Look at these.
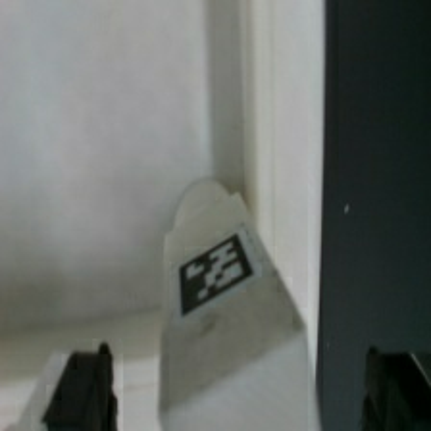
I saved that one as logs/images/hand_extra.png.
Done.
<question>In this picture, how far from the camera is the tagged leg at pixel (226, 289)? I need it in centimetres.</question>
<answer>8.1 cm.</answer>
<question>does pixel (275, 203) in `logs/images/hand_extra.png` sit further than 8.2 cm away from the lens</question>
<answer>Yes.</answer>
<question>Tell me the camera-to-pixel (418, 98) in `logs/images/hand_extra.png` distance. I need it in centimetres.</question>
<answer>15.8 cm.</answer>
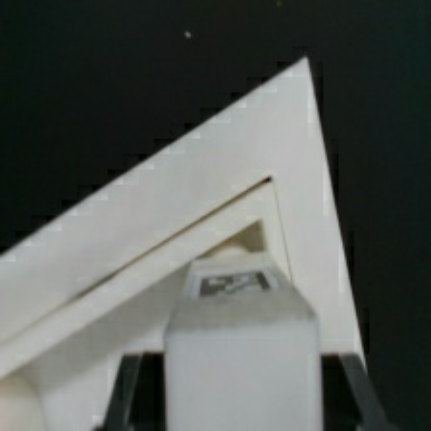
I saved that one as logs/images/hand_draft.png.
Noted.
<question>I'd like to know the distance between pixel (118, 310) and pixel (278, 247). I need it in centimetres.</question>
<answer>8.4 cm.</answer>
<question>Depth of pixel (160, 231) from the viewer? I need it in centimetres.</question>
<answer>12.0 cm.</answer>
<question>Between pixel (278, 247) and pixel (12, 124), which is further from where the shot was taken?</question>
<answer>Pixel (12, 124).</answer>
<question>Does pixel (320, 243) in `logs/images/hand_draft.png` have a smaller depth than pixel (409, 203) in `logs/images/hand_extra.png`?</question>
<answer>Yes.</answer>
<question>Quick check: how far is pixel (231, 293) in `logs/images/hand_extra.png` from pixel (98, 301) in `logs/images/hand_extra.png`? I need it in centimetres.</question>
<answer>9.0 cm.</answer>
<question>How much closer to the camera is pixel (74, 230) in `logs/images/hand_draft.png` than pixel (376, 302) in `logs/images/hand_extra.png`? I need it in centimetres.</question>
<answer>4.8 cm.</answer>
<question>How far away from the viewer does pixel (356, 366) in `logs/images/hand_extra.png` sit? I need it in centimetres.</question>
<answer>17.7 cm.</answer>
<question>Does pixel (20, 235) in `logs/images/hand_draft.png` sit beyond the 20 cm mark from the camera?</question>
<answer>No.</answer>
